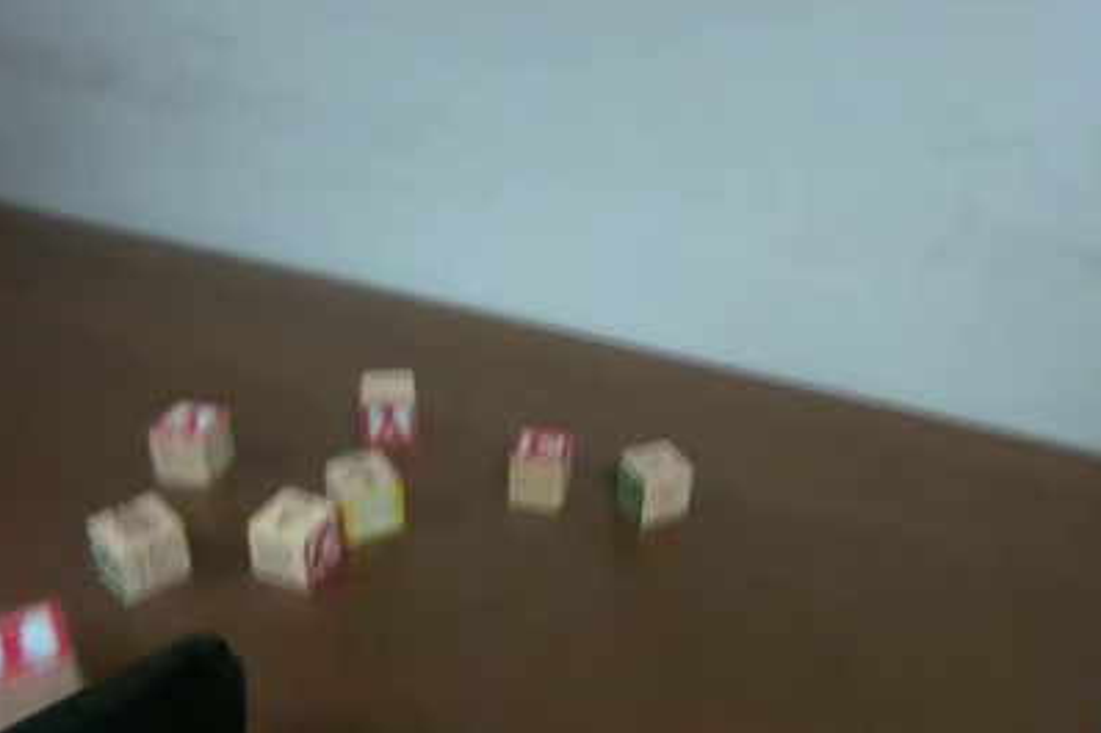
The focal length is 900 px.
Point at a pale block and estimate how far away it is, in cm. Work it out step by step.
Location: (136, 532)
Opposite edges: (123, 505), (157, 590)
Apparent size = sqrt((157 - 123)**2 + (590 - 505)**2) = 92 px
Actual size ~ 4.2 cm
Depth = focal length * actual size / apparent size = 900 * 4.2 / 92 = 41.1 cm
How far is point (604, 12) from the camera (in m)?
0.583
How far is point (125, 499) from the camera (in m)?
0.470
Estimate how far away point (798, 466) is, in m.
0.568
